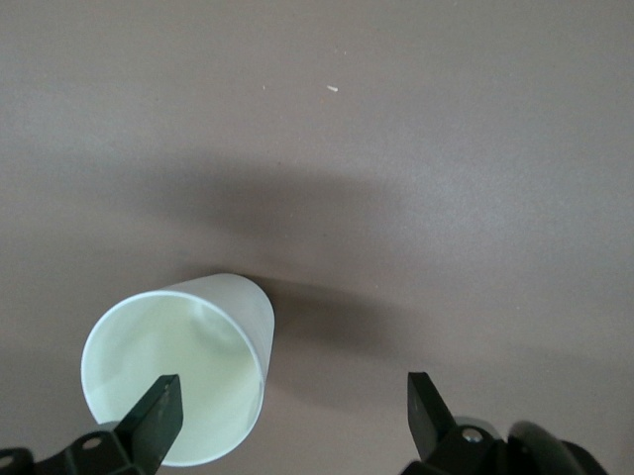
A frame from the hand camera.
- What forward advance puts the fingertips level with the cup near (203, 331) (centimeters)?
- About 7.3 centimeters.
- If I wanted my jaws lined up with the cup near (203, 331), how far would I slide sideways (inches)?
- Left 2.4 inches.
